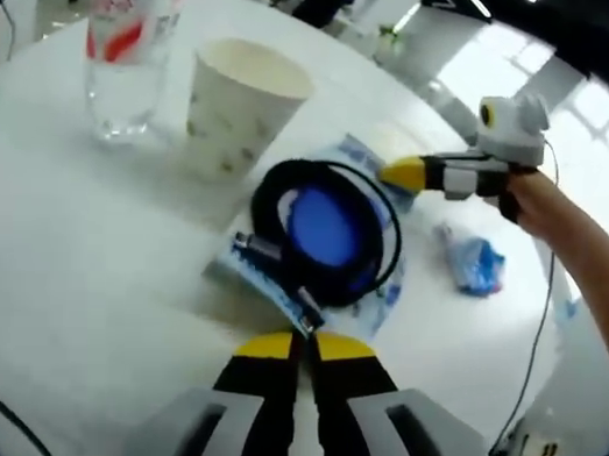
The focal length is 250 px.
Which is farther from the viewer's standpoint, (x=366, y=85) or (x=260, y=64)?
(x=366, y=85)

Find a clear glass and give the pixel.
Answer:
(127, 59)

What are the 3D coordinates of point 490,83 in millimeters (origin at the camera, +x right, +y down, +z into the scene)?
(2650, -2052, 2282)

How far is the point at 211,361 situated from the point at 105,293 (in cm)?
6.3

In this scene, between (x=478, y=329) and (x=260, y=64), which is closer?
(x=260, y=64)

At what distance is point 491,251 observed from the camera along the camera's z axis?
11.44 inches

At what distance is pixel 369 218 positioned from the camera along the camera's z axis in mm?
177

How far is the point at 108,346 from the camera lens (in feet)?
0.255

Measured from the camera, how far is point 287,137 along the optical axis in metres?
0.221

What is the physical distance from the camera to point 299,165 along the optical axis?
0.560 feet

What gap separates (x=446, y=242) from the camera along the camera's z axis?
0.290 metres

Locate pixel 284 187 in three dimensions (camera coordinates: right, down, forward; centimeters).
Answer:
(-1.3, -2.6, 16.1)

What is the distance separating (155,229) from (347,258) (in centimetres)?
11.7

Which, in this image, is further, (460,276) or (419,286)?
(460,276)

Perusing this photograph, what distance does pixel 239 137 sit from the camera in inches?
4.91

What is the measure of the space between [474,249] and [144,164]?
1.149 feet

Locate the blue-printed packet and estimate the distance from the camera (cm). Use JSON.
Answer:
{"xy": [368, 300], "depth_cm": 15.9}

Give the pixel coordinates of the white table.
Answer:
[48,257]

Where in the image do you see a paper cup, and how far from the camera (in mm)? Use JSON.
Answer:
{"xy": [233, 105], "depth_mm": 104}

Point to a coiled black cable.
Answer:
(330, 230)

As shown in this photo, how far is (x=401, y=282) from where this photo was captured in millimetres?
188

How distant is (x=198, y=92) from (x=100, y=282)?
10.7cm
